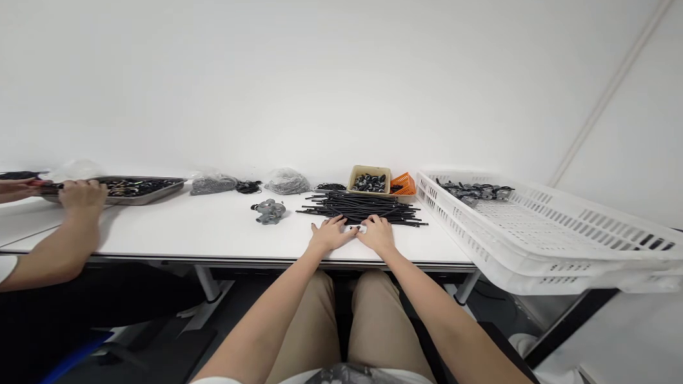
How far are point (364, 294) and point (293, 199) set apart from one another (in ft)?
1.52

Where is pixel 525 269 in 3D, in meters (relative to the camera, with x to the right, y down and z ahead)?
(0.330, 0.183, 0.342)

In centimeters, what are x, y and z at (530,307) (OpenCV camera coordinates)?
(99.6, 80.5, 101.5)

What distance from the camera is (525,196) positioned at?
73.8cm

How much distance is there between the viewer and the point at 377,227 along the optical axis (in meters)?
0.51

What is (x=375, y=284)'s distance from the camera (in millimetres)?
638

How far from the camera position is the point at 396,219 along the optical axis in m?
0.63

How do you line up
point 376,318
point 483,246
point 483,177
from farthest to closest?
1. point 483,177
2. point 376,318
3. point 483,246

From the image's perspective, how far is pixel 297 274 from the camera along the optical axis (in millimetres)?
354

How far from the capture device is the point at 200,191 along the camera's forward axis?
2.655 ft

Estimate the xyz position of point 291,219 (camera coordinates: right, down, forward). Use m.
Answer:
(-0.144, 0.106, 0.636)

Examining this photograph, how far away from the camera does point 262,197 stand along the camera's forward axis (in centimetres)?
78.8

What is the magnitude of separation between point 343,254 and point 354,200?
0.865 feet

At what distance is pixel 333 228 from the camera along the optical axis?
0.52 metres

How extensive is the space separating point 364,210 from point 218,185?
571mm

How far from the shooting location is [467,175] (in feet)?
2.76

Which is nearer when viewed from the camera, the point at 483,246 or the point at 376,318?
the point at 483,246

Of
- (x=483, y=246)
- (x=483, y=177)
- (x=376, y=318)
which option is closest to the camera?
(x=483, y=246)

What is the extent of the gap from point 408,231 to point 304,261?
33.2cm

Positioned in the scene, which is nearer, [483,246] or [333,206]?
[483,246]

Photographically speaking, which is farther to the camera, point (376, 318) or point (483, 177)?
point (483, 177)

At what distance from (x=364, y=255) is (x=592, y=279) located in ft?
1.42

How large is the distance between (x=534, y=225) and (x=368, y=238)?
58.1cm
